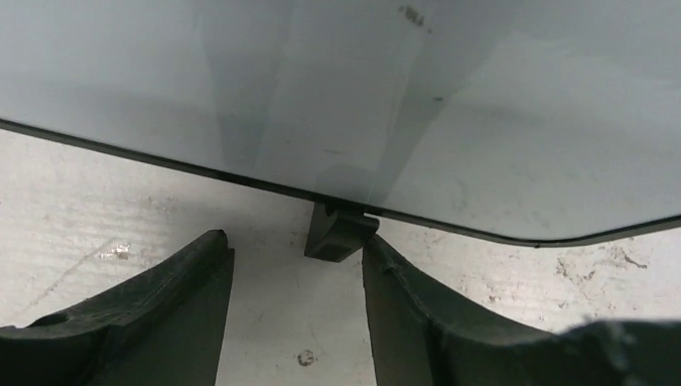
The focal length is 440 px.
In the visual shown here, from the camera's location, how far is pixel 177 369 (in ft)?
0.293

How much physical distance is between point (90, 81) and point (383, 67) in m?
0.069

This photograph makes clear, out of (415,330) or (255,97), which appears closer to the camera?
(415,330)

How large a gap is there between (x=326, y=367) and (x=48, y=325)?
0.119 metres

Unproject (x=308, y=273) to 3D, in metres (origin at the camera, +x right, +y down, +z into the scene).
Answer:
(-0.012, 0.029, 0.159)

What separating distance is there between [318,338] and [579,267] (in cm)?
11.0

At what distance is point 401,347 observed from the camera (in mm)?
82

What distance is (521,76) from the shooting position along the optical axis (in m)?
0.077

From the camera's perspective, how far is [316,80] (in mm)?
85

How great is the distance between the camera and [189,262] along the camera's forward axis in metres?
0.106

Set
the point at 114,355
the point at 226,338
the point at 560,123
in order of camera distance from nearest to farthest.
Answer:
1. the point at 114,355
2. the point at 560,123
3. the point at 226,338

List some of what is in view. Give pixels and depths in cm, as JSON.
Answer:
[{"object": "whiteboard", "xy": [388, 65], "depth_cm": 7.8}]

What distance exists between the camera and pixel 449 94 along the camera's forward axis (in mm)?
84

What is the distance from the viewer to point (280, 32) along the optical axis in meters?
0.073

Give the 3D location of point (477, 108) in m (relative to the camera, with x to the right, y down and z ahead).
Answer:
(0.027, -0.017, 0.087)

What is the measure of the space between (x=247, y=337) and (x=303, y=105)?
100mm

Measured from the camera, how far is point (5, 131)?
0.128m

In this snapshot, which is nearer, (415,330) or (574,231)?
(415,330)
